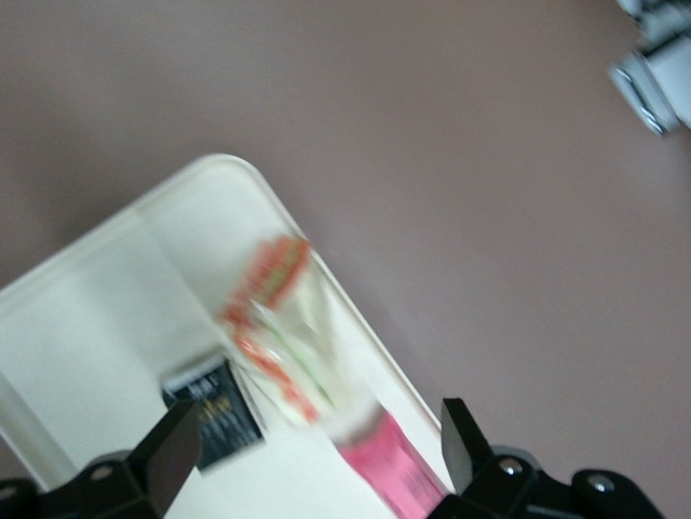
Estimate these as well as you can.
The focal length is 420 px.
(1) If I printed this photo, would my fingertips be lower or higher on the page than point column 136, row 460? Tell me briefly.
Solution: In the photo, the fingertips appear higher than point column 136, row 460.
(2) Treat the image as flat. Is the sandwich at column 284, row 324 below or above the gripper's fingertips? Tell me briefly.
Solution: The sandwich at column 284, row 324 appears above the gripper's fingertips in the image.
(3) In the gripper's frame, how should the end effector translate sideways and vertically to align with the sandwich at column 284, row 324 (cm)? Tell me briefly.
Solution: Go 4.4cm to the left and 2.2cm down.
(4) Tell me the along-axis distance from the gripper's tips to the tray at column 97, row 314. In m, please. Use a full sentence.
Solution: Measured along the approach axis, the fingertips are short of the tray at column 97, row 314 by 0.169m.
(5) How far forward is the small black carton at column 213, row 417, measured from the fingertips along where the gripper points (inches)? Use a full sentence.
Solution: The forward distance from the fingertips along the approach axis to the small black carton at column 213, row 417 is 5.7in.
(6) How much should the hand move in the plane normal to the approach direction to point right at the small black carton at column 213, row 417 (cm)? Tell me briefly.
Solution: The gripper should go 9.4cm to the left and 8.4cm down.
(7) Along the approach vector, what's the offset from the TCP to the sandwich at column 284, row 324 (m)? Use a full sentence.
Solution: For the fingertips to be even with the sandwich at column 284, row 324, the arm must advance 0.180m.
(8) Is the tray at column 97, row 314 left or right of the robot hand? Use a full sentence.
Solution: The tray at column 97, row 314 is positioned to the gripper's left.
